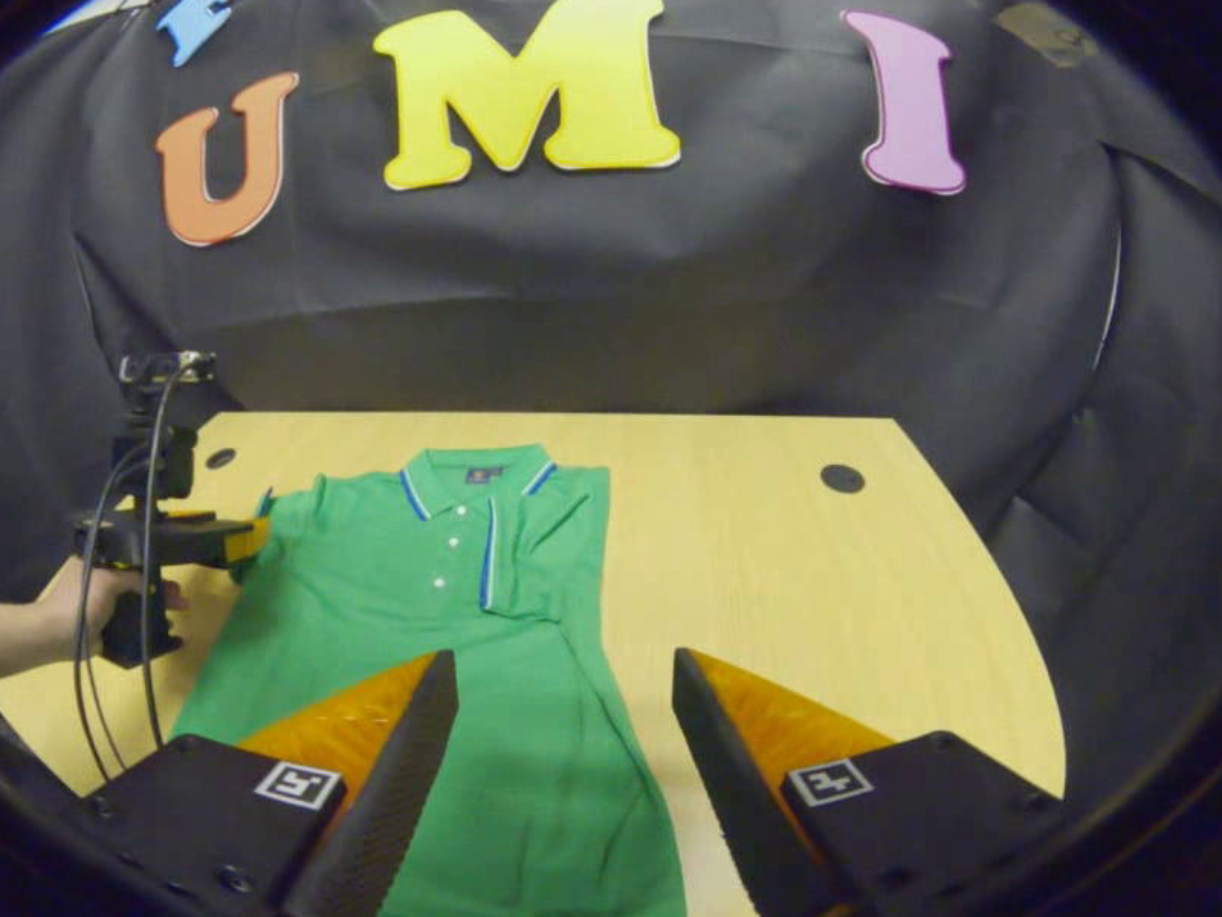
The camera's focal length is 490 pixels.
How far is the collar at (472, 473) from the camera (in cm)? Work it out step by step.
Physical size ≈ 16.8 cm
Edges: (405, 489), (548, 456)
Apparent size = sqrt((548 - 405)^2 + (489 - 456)^2) = 147 px
Distance = focal length * physical size / apparent size = 490 * 16.8 / 147 = 56.0 cm
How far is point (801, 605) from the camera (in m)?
0.35
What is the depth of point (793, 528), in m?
0.44
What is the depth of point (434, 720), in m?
0.11
